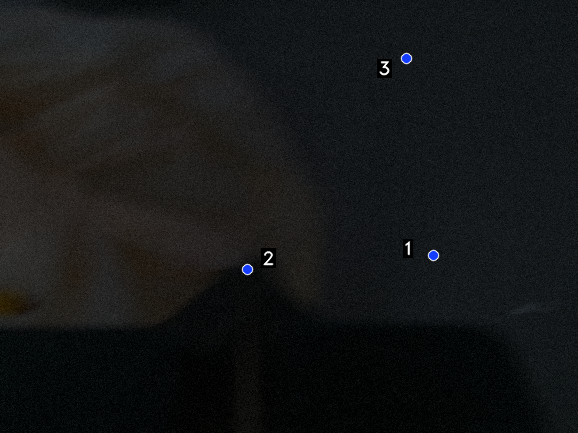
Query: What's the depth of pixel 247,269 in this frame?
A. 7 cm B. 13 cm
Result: B
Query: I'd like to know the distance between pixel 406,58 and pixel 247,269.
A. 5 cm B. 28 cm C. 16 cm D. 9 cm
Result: B
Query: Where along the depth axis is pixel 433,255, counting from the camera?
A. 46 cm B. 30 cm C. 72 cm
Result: B
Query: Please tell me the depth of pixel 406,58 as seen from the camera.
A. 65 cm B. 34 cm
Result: B
